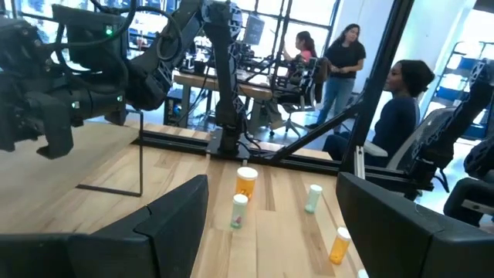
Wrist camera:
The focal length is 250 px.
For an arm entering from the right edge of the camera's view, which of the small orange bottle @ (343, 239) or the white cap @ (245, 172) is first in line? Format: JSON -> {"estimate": "the small orange bottle"}
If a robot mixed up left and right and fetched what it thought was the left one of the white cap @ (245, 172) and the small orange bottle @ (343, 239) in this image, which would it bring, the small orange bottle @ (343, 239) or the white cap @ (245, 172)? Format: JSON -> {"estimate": "the small orange bottle"}
